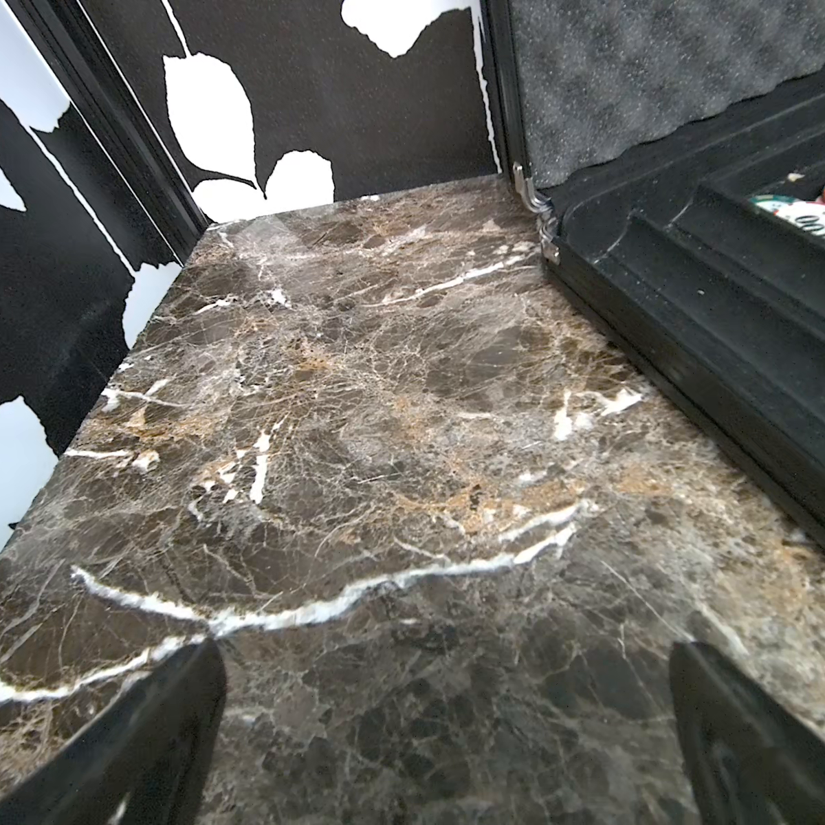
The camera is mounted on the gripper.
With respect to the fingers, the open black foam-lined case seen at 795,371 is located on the right.
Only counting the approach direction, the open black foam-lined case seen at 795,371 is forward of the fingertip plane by 0.11m.
